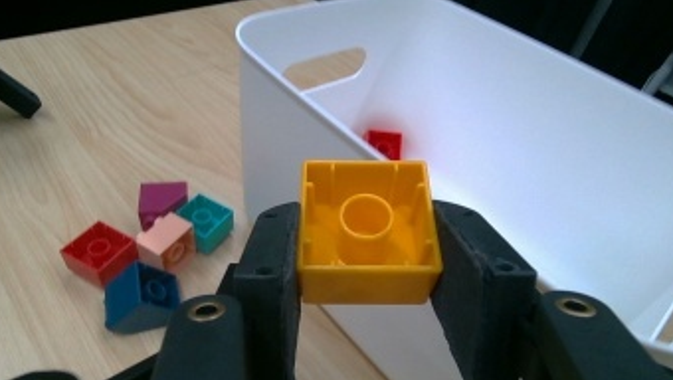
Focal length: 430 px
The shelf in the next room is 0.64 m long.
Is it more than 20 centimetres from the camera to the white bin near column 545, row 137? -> Yes.
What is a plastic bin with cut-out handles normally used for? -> Storing and carrying things
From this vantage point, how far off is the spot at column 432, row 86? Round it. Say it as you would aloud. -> Thirty-five centimetres.
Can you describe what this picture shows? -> A dark gripper holds a yellow-orange toy block near a white bin, with several colourful blocks on a wooden-looking table.
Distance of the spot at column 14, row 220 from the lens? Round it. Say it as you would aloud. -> Thirty centimetres.
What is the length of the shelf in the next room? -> 0.64 m
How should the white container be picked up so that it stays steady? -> Hold it by the cut-out handles and keep it level as you lift.
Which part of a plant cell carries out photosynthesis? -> The chloroplast
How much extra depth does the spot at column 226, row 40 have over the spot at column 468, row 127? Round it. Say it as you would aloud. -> Twenty centimetres.
